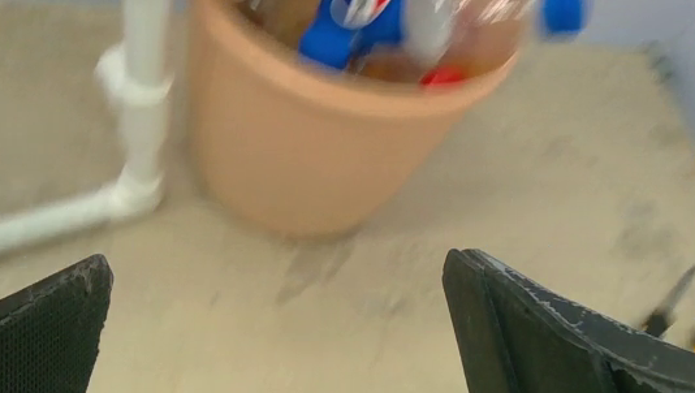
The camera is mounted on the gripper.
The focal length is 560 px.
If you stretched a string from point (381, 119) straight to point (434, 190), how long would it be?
Roughly 27.2 centimeters in a straight line.

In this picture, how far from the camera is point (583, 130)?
It's roughly 69.9 centimeters from the lens.

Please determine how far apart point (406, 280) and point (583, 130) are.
Estimated: 32.9 centimeters.

